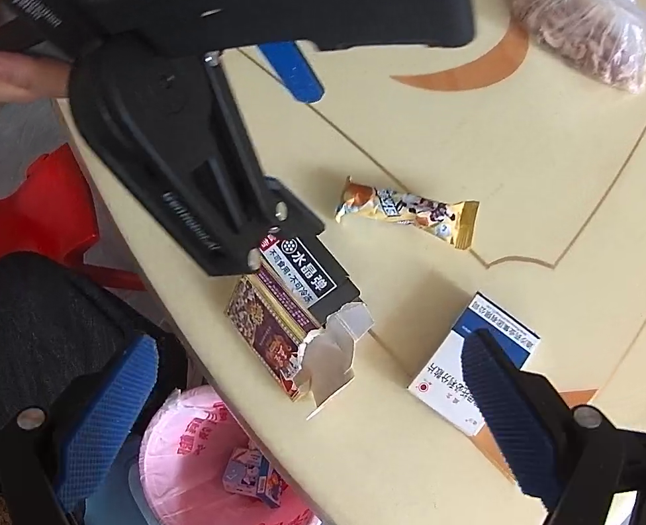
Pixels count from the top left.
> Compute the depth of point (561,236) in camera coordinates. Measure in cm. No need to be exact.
Depth: 30 cm.
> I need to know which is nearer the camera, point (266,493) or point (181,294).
Going with point (181,294).
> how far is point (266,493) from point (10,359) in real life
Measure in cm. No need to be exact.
Approximately 45 cm.
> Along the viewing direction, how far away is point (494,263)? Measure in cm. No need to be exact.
Depth: 30 cm.
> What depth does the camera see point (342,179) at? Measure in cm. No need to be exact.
34 cm from the camera.
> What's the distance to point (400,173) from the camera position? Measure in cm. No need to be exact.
Roughly 33 cm from the viewpoint.
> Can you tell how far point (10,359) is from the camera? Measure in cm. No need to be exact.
It's about 33 cm away.
